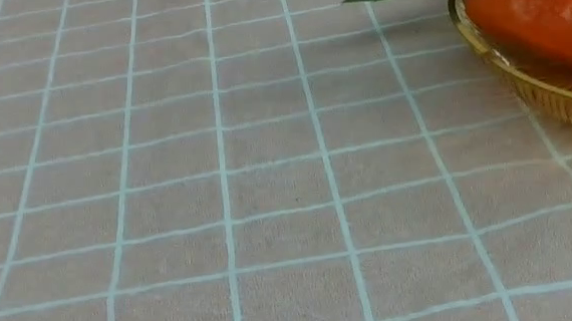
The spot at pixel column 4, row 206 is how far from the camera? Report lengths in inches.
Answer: Looks like 16.8 inches.
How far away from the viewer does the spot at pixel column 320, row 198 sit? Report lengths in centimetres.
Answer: It's roughly 39.2 centimetres from the lens.
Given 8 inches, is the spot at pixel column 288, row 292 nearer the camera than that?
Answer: Nope
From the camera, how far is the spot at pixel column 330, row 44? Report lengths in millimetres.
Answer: 516 millimetres from the camera.
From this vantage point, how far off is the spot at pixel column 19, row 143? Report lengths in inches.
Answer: 18.7 inches or so.
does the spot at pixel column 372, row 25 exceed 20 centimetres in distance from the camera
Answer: Yep
